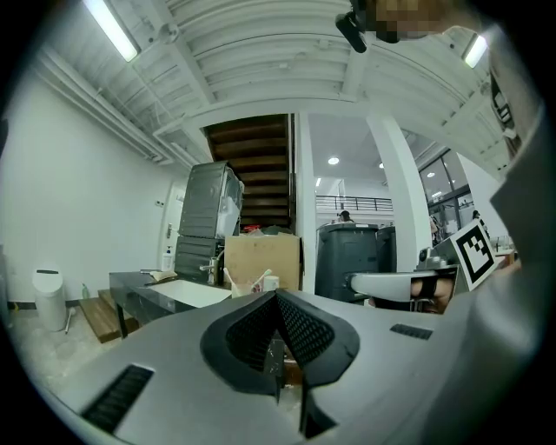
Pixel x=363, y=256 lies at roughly 104.8 cm from the camera.
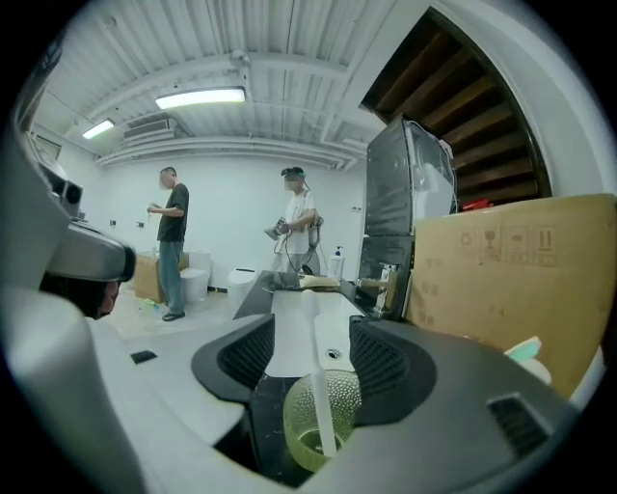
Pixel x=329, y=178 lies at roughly 257.0 cm from the camera.
